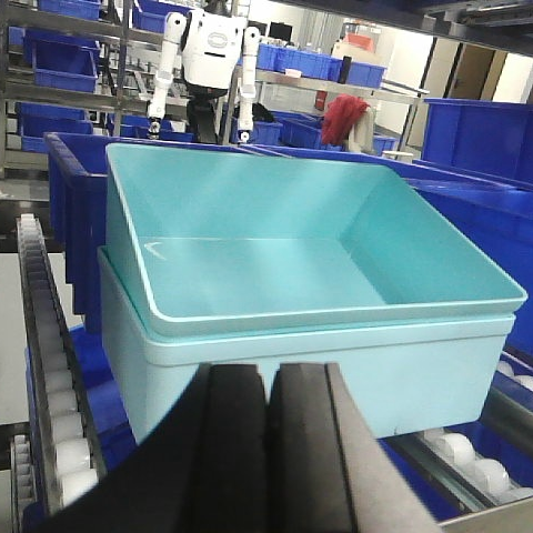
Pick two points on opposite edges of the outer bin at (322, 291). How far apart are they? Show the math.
True size ≈ 34.2 cm
Edge pixels: (102, 291), (522, 291)
Apparent size = 522 − 102 = 420 px
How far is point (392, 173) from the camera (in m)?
0.627
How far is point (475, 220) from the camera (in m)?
0.716
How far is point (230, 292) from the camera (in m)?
0.505
